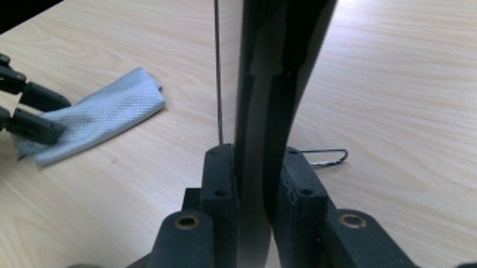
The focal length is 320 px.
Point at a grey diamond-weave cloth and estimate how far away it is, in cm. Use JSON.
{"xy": [126, 102], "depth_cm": 29.0}
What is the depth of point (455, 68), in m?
0.260
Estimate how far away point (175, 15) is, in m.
0.428
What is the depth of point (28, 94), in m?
0.285
